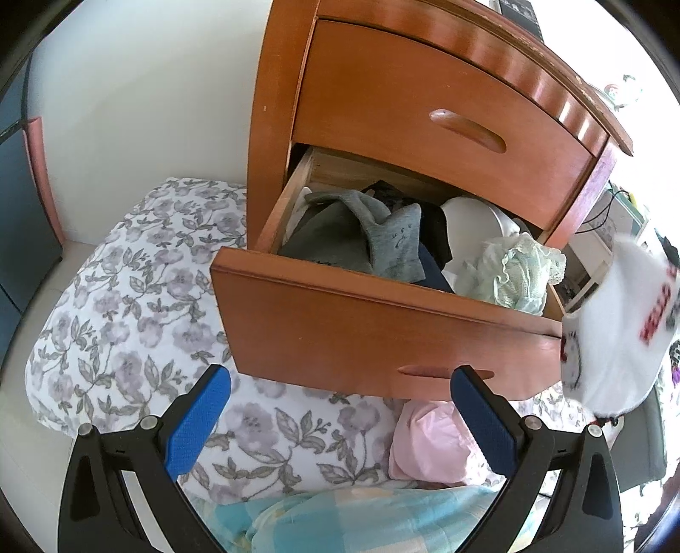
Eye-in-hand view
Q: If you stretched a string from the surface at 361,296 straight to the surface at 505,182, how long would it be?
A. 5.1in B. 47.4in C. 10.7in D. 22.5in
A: C.
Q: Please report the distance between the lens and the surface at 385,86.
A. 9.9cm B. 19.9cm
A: B.
